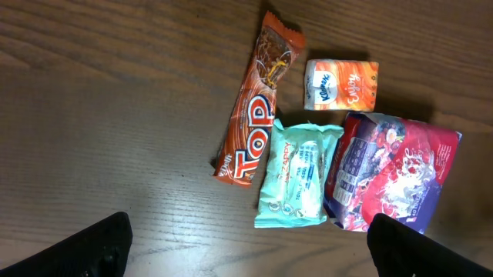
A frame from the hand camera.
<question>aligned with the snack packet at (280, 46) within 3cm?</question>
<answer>No.</answer>
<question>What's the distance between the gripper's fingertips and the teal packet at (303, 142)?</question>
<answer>Around 17.6cm.</answer>
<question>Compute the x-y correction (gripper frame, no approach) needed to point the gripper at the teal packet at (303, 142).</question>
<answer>5.8cm right, 4.5cm down.</answer>
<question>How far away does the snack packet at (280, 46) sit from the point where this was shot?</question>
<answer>Around 23.9cm.</answer>
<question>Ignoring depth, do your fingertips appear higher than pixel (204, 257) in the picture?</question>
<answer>Yes.</answer>
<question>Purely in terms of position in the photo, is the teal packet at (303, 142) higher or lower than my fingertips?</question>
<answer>Higher.</answer>
